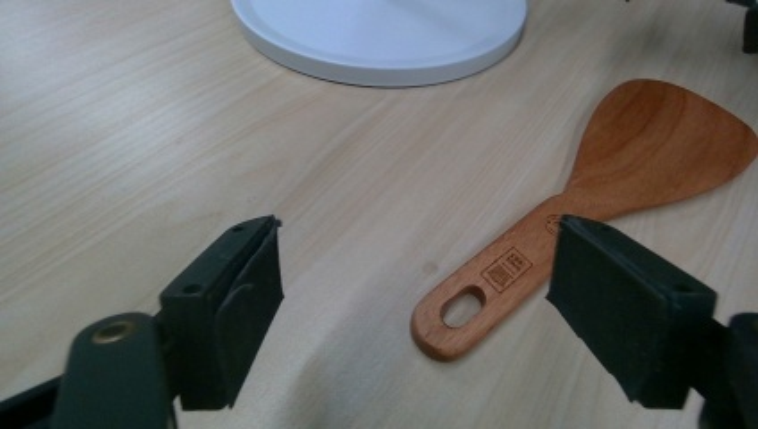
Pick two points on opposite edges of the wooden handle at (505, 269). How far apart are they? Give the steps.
Physical size ≈ 2.3 cm
Edges: (487, 249), (528, 294)
Size in pixels = √((528 - 487)² + (294 - 249)²) = 61 px
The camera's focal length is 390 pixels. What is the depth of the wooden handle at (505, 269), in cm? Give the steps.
Depth = focal length · physical size / size in pixels = 390 · 2.3 / 61 = 14.7 cm
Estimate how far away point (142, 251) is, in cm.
15.8
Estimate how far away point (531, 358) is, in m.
0.141
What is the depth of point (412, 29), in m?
0.245
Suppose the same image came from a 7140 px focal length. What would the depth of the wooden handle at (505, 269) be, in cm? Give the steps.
Depth = focal length · physical size / size in pixels = 7140 · 2.3 / 61 = 269.2 cm
